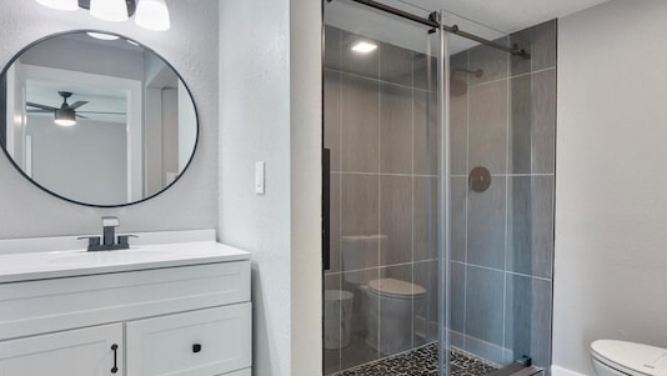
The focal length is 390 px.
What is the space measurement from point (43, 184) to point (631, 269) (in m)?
2.79

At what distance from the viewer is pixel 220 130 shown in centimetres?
205

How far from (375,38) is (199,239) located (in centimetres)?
138

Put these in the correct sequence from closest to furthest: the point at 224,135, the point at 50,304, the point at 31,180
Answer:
the point at 50,304
the point at 31,180
the point at 224,135

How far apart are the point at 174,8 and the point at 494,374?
8.56 feet

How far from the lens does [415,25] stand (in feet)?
6.66

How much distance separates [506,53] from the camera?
233 cm

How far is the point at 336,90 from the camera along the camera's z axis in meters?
2.00

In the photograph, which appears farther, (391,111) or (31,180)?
(391,111)

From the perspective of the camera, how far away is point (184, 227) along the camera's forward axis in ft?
6.51

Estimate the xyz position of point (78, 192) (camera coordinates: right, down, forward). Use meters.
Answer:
(-1.12, 0.02, 1.78)

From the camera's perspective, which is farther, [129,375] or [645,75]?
[645,75]

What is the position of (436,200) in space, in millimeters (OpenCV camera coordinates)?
(560, 68, 2073)

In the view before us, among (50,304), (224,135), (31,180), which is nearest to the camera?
(50,304)

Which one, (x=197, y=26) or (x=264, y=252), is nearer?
(x=264, y=252)

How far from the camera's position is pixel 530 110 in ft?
7.67

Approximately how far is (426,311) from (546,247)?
0.85m

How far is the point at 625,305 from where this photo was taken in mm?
1926

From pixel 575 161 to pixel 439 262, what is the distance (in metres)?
0.98

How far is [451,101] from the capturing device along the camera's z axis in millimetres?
2109

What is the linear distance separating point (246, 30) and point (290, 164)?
2.47 feet

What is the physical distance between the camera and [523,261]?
2346 mm

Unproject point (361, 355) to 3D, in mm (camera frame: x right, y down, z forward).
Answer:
(155, 905, 2082)
